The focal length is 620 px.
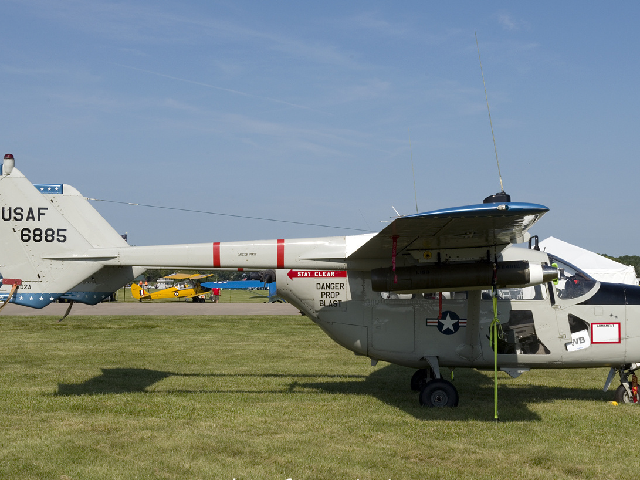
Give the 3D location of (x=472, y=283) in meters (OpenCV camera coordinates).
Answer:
(2.16, 0.62, 8.69)

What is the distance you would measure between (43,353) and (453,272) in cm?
1199

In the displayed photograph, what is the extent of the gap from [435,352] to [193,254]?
13.2ft

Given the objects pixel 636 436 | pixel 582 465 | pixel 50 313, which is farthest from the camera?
pixel 50 313

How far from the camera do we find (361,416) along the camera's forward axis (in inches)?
338

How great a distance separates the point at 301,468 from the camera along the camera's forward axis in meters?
6.30

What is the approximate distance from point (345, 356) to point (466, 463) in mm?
9540

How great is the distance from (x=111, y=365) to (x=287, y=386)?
509 centimetres

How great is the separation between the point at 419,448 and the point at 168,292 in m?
46.1

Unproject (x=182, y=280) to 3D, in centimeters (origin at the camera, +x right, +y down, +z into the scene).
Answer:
(-1257, 375, 5730)

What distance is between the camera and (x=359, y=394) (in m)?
10.4

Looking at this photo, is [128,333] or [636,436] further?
[128,333]

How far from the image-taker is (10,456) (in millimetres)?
6785

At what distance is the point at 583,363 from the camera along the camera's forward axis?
9.42m

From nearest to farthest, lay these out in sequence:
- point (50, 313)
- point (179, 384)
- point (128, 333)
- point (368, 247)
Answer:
point (368, 247), point (179, 384), point (128, 333), point (50, 313)

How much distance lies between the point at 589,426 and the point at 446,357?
2.35 m

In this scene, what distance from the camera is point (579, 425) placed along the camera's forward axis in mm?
8007

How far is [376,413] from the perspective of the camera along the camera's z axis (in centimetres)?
882

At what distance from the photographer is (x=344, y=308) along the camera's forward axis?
9.95m

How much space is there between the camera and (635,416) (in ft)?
27.8

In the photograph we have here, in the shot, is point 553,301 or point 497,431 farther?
point 553,301

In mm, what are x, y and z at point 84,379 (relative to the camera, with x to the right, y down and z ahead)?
(-4504, 2679, 12054)

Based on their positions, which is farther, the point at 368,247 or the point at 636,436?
the point at 368,247
